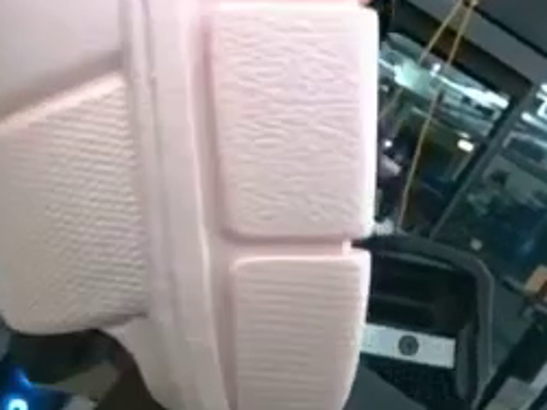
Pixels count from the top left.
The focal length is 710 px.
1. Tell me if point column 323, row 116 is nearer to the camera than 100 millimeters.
yes
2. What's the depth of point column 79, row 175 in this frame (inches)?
2.8 inches
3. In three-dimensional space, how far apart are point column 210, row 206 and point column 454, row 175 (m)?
4.915 meters
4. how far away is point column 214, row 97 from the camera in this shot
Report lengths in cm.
6.9 centimeters
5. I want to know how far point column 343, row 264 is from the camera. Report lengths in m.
0.075 meters
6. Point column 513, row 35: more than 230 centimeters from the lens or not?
yes
